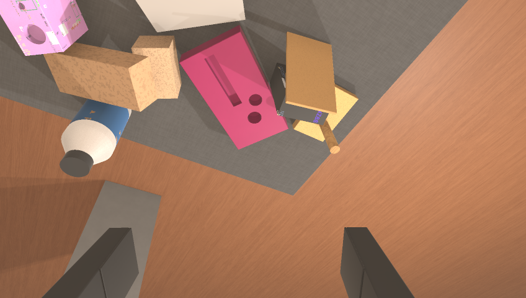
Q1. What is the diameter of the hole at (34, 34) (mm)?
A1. 20

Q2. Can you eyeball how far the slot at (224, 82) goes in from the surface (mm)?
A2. 9

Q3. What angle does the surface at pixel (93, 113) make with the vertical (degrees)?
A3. 0

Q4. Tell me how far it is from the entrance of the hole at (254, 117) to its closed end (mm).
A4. 19

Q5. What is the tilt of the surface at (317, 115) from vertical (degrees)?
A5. 90

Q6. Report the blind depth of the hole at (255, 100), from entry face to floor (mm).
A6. 14

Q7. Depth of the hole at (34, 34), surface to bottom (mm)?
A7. 9

